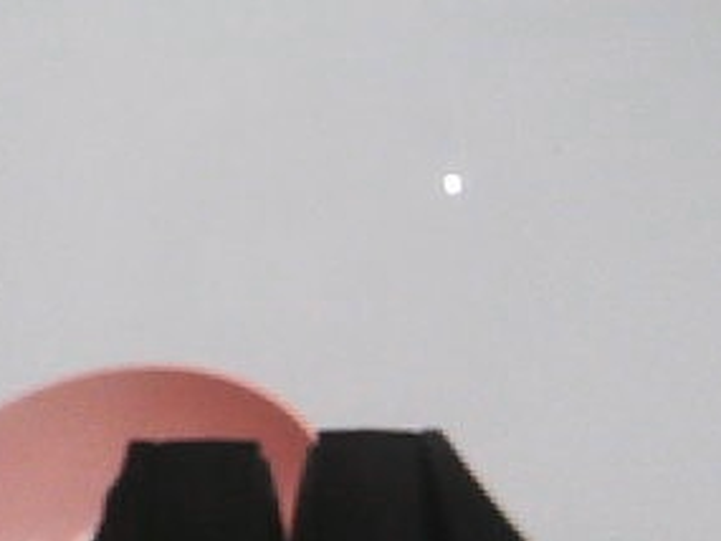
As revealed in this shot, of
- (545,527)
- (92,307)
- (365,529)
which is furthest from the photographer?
(92,307)

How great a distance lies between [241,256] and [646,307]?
0.527 ft

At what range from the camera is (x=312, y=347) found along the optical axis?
0.467 m

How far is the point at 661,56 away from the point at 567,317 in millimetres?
192

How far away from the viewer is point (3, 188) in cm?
57.2

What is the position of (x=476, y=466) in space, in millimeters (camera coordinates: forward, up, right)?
(416, -64, 37)

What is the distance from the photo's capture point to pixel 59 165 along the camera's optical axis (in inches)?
22.86

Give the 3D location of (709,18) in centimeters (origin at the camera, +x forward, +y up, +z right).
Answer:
(62.9, 12.5, 17.2)

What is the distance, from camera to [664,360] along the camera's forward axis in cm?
44.9

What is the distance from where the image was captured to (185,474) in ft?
0.345

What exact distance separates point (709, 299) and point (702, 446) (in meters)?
0.072

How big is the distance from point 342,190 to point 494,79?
0.109 metres

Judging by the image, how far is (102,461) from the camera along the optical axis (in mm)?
381

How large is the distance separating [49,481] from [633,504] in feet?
0.592

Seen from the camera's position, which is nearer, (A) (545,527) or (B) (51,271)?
(A) (545,527)

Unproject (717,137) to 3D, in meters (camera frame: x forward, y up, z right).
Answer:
(0.550, 0.058, 0.153)

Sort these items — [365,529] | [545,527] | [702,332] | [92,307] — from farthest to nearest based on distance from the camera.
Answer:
[92,307], [702,332], [545,527], [365,529]

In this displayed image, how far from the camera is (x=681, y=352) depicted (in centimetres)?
45.2

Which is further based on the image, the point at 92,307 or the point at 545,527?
the point at 92,307

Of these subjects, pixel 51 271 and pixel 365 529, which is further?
pixel 51 271

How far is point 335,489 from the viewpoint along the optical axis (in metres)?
0.107

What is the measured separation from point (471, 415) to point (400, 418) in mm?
24

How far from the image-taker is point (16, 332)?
49.0cm
